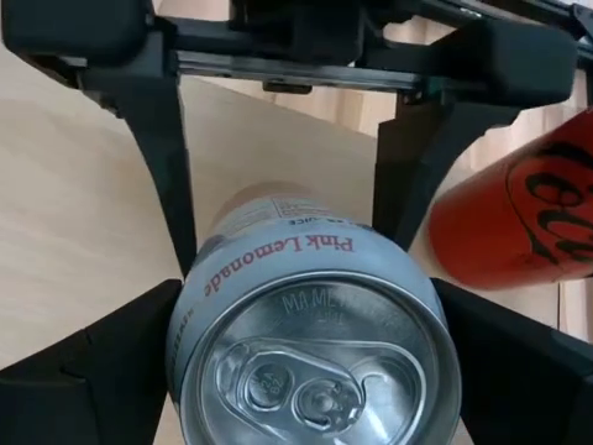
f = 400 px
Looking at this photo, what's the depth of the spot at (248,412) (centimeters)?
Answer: Approximately 8.1 cm
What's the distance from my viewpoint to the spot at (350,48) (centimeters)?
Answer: Approximately 12.9 cm
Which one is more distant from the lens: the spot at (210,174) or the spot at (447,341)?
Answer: The spot at (210,174)
